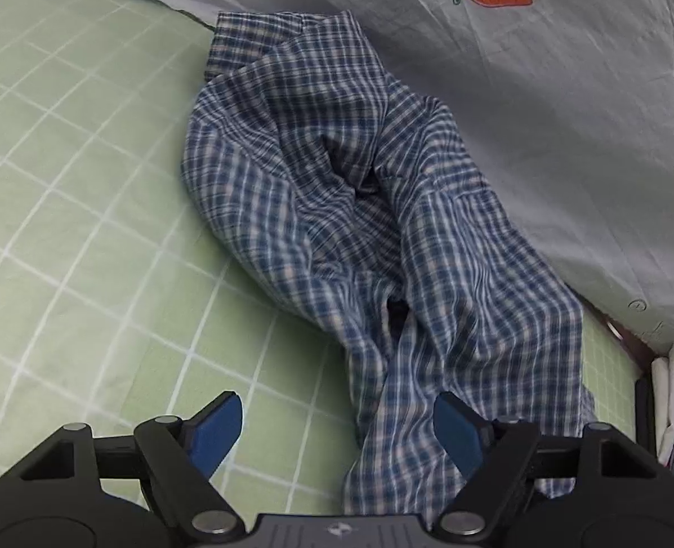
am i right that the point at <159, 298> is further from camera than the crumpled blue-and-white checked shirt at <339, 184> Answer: No
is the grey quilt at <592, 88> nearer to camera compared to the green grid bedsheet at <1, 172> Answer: No
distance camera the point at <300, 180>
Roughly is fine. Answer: 11 inches
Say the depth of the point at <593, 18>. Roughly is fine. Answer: 10 inches
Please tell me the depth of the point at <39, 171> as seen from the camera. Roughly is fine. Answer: 7 inches
